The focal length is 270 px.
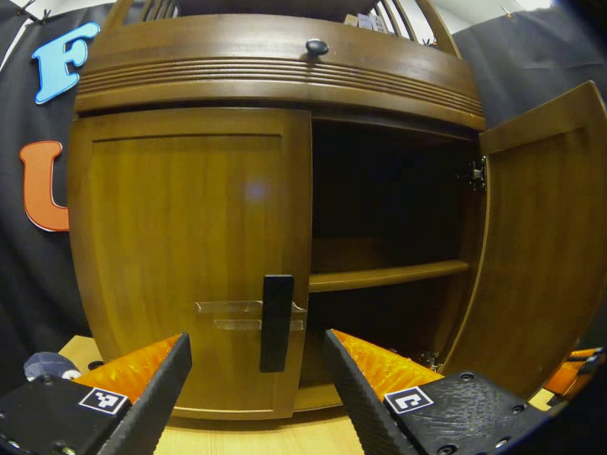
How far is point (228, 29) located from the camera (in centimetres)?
21.6

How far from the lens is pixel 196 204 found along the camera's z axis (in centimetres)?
24.5

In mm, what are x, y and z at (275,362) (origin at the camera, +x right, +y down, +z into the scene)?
(-25, 168, 260)

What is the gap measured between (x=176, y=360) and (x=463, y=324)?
422 millimetres

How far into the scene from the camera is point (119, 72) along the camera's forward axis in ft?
0.626

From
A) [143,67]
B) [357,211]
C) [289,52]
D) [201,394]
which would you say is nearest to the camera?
[143,67]

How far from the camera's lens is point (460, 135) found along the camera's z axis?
316 millimetres

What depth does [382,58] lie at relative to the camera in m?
0.266

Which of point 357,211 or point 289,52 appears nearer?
point 289,52

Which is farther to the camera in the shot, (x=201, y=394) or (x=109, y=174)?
(x=201, y=394)

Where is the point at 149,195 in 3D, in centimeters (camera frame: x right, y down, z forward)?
(-14.9, -3.5, 22.9)

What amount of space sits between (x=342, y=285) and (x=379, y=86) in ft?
0.895

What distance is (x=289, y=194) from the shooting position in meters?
0.269

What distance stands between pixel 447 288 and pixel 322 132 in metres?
0.354

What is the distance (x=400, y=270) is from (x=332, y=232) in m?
0.296

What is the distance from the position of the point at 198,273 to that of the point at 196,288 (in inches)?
0.81

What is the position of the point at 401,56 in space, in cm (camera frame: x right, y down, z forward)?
(14.2, -25.3, 27.3)

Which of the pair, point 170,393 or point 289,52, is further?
point 289,52

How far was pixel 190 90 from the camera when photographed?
0.215 metres

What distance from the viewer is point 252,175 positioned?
25.5 centimetres

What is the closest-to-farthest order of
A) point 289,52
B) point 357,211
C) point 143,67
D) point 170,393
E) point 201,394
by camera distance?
point 170,393, point 143,67, point 289,52, point 201,394, point 357,211

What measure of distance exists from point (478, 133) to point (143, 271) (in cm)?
48.3

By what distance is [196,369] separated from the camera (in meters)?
0.285
